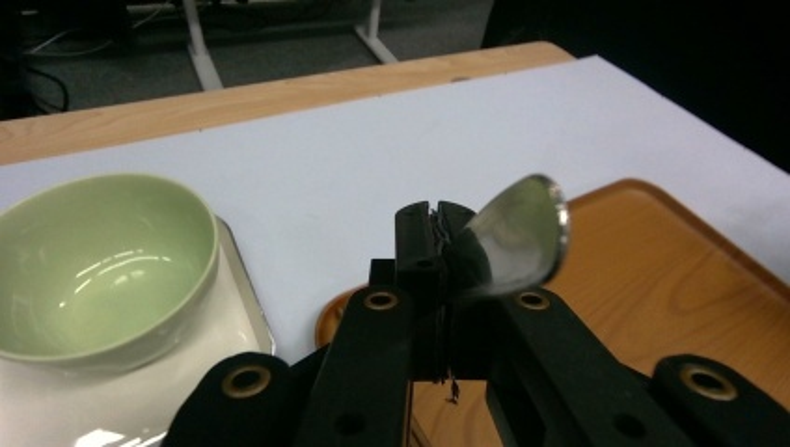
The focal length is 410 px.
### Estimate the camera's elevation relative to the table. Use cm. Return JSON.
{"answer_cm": 25.6}

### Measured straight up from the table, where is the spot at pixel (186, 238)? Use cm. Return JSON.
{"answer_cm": 2.9}

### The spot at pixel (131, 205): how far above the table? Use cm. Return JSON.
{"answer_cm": 4.8}

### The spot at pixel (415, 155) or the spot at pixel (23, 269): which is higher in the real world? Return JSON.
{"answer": "spot at pixel (23, 269)"}

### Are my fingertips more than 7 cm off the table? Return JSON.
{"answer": true}

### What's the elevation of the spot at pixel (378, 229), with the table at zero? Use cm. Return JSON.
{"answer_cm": 0.0}

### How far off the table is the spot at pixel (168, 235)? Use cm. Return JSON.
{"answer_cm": 2.6}

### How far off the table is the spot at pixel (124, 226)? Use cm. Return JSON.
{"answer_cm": 3.4}

